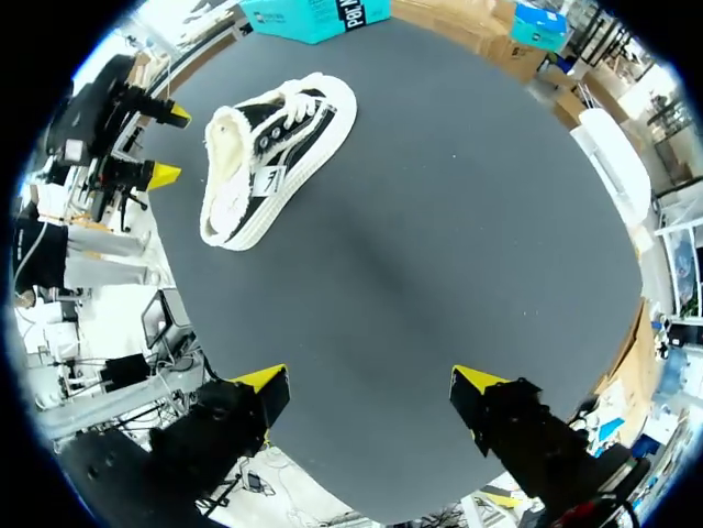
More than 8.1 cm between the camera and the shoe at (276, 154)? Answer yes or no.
yes
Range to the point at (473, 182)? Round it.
The depth is 24 cm.
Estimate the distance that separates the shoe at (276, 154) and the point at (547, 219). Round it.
Around 34 cm, point to point.
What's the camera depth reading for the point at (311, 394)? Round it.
Around 24 cm.
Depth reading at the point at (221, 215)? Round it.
21 cm, roughly.
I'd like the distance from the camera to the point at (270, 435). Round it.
24 cm or so.
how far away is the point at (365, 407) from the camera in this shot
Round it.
Approximately 24 cm.
